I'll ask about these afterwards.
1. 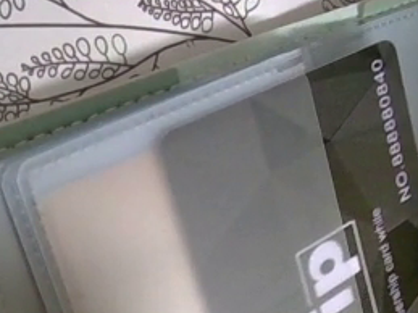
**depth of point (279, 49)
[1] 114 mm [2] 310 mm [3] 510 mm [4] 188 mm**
[1] 114 mm

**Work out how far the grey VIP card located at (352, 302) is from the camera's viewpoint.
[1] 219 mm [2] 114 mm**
[2] 114 mm

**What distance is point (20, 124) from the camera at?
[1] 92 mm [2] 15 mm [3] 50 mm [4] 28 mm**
[1] 92 mm

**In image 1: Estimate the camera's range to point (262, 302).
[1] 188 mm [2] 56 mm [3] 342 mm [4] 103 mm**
[4] 103 mm

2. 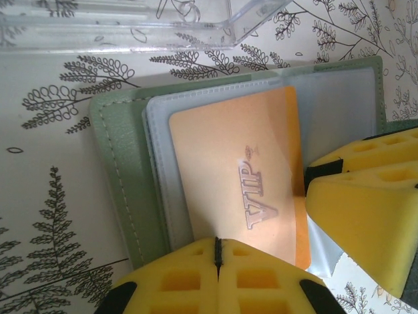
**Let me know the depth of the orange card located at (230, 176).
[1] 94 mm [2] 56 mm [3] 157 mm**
[1] 94 mm

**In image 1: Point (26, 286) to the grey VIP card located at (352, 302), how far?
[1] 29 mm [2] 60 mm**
[2] 60 mm

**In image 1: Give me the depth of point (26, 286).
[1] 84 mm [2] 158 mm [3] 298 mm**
[1] 84 mm

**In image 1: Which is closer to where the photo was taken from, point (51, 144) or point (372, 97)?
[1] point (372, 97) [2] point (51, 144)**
[2] point (51, 144)

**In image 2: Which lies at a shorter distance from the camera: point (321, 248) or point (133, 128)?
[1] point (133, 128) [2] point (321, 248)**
[1] point (133, 128)

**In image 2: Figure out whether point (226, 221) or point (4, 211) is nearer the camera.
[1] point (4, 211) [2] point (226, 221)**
[1] point (4, 211)

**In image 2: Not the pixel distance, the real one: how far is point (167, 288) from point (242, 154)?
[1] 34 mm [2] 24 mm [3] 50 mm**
[3] 50 mm

